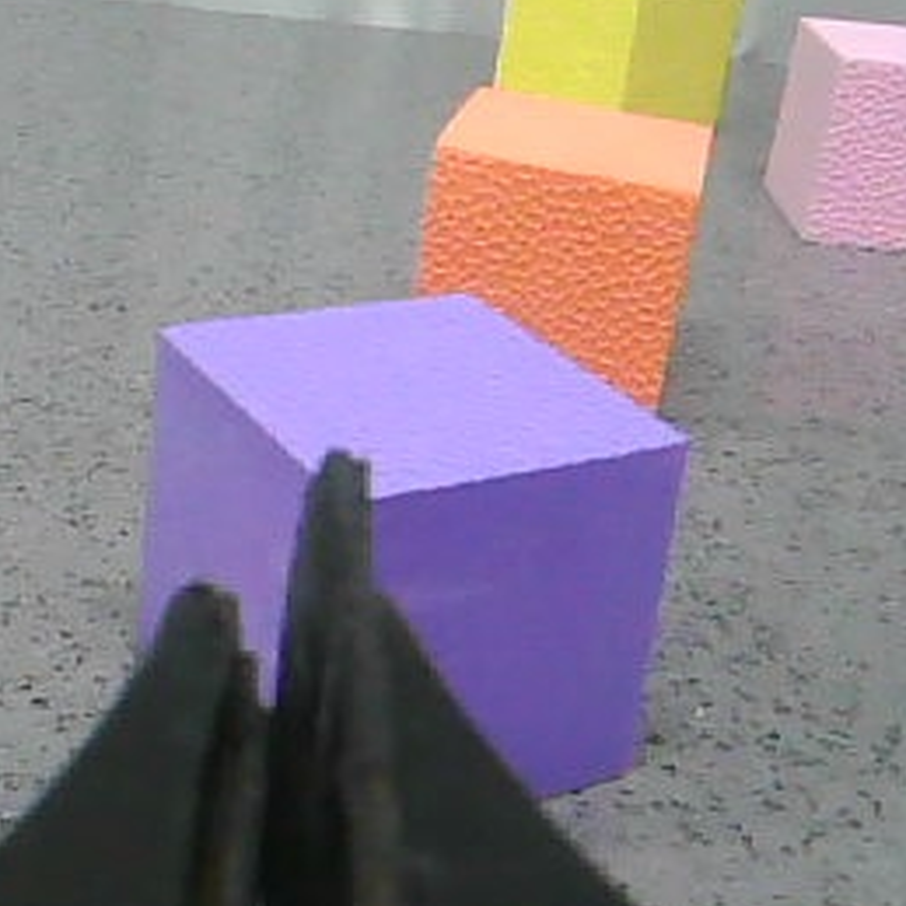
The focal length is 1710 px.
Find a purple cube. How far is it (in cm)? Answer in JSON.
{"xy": [526, 484], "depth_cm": 23.8}
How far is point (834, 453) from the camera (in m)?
0.394
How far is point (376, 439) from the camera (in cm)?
24.2
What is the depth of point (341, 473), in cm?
12.8
